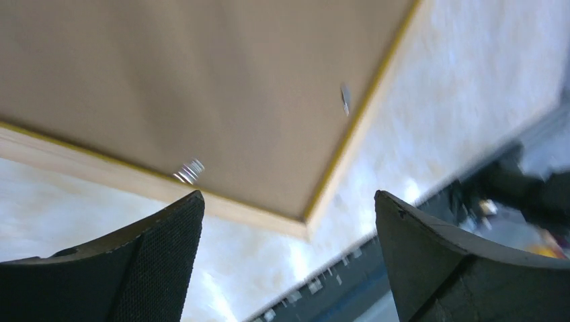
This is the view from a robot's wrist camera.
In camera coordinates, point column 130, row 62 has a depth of 18.0 centimetres.
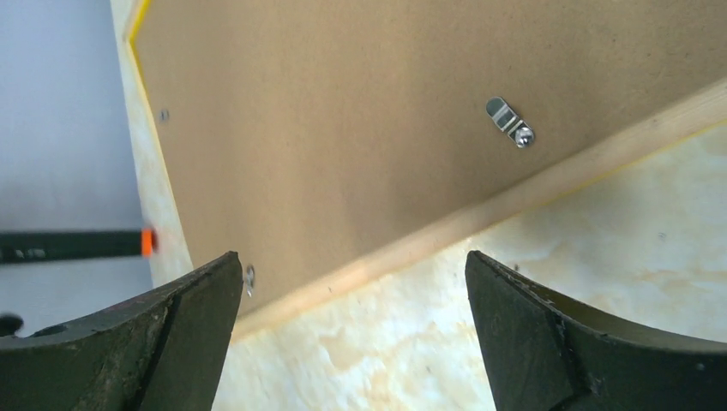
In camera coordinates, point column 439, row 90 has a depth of 17.9 centimetres.
